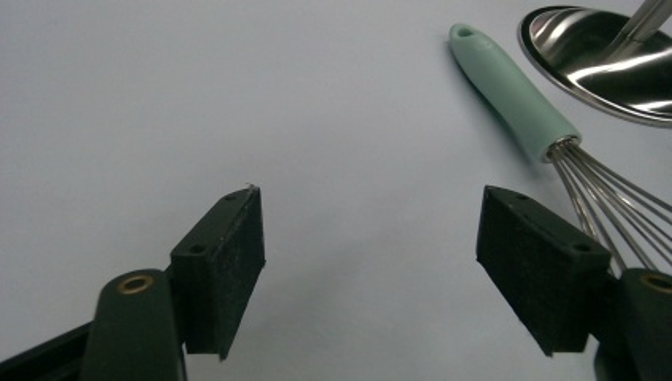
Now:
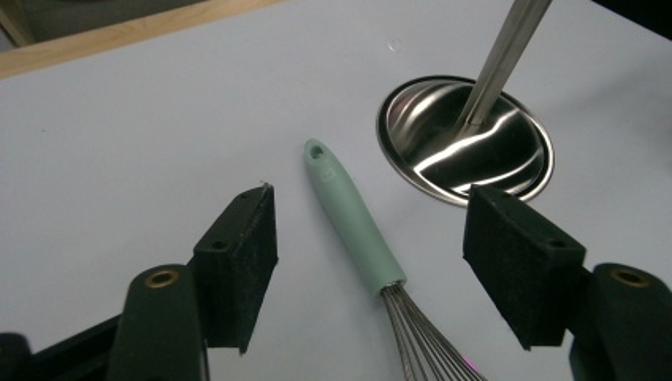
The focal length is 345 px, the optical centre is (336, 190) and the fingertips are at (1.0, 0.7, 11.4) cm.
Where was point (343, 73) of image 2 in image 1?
out of view
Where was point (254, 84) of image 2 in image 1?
out of view
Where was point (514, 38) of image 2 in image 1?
out of view
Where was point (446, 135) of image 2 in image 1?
[605, 46]
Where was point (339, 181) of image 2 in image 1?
[494, 50]
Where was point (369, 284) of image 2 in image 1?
[534, 143]
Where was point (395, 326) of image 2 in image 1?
[570, 190]
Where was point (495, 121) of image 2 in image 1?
[662, 45]
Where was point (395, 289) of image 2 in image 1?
[569, 148]
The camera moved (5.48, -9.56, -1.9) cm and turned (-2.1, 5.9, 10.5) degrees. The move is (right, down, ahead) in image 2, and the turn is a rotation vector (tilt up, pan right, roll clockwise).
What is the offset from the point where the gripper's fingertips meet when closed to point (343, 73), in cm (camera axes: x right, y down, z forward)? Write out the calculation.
Same point in image 1: out of view, so can't triangulate
Depth by eye ≈ 32.1 cm
Right of the camera = (x − centre x) × depth / focal length = (343 − 336) × 32.1 / 345 = 0.7 cm
Down from the camera = (y − centre y) × depth / focal length = (73 − 190) × 32.1 / 345 = -10.9 cm
From the fingertips = (right, down, depth) − fingertips = (0.7, -10.9, 32.1) − (1.0, 0.7, 11.4) = (-0.3, -11.6, 20.7) cm
Between the fingers? no
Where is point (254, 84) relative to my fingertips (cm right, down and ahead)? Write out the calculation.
Same point in image 1: out of view, so can't triangulate
Depth by eye ≈ 30.4 cm
Right of the camera = (x − centre x) × depth / focal length = (254 − 336) × 30.4 / 345 = -7.2 cm
Down from the camera = (y − centre y) × depth / focal length = (84 − 190) × 30.4 / 345 = -9.3 cm
From the fingertips = (right, down, depth) − fingertips = (-7.2, -9.3, 30.4) − (1.0, 0.7, 11.4) = (-8.2, -10.0, 19.0) cm
Between the fingers? no
